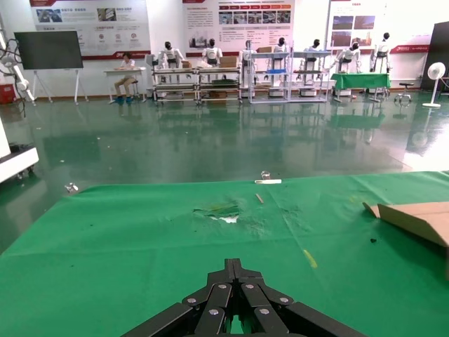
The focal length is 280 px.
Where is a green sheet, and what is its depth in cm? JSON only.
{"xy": [345, 81], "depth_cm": 509.2}
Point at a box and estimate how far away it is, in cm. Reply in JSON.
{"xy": [424, 219], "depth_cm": 45.2}
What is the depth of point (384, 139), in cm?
327.6
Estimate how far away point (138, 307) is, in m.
0.354
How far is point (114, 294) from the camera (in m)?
0.375
